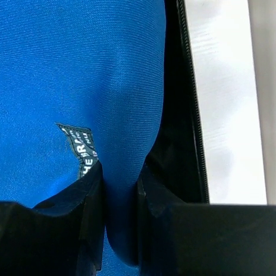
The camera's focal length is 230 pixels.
required lateral move for the small dark sewn label seen at (x=81, y=149) - Left
end effector advance needed to reach the small dark sewn label seen at (x=81, y=149) - 15 millimetres
